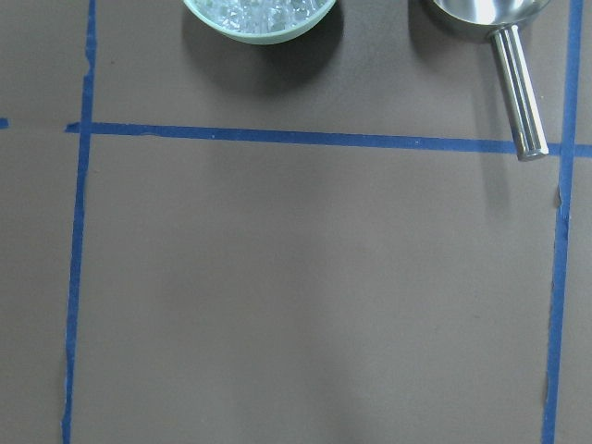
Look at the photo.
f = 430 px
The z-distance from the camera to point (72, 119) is 37.3 centimetres.
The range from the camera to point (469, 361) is 34.6 centimetres.
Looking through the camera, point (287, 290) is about 35.8 centimetres away.
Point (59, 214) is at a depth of 37.3 centimetres.
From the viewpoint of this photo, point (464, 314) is 34.7 centimetres away.
